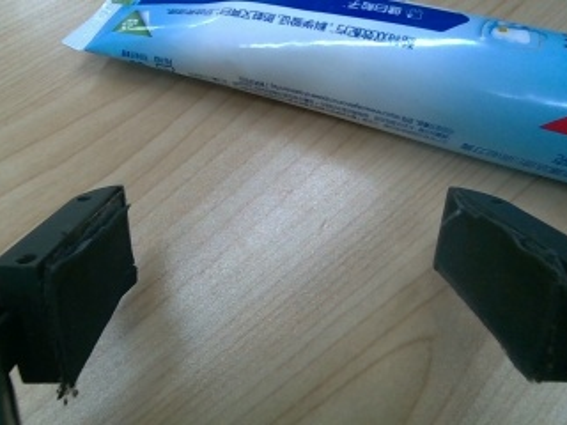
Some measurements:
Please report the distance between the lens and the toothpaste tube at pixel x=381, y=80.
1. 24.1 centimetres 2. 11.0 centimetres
2. 11.0 centimetres
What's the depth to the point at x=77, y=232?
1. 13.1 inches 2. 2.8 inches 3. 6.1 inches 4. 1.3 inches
2. 2.8 inches
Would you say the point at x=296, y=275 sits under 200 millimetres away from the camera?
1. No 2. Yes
2. Yes
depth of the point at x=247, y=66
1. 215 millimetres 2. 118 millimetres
2. 118 millimetres
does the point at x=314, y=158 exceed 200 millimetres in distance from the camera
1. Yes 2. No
2. No
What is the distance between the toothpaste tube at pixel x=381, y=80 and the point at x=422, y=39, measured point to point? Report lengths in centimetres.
1.5 centimetres.
